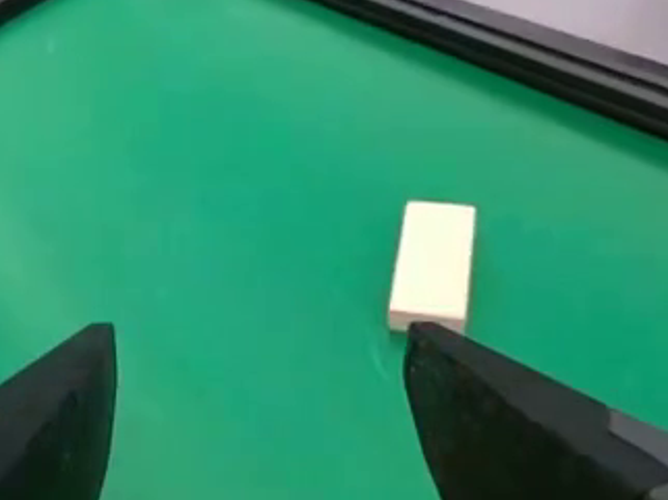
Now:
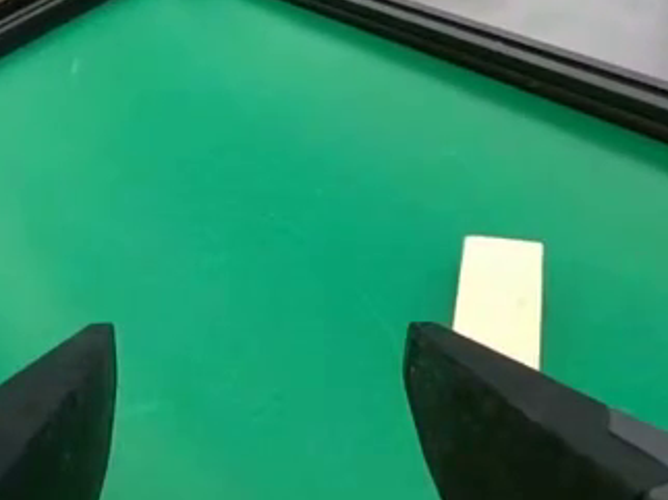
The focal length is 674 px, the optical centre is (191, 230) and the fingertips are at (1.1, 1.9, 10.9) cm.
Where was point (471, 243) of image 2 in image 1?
[412, 212]
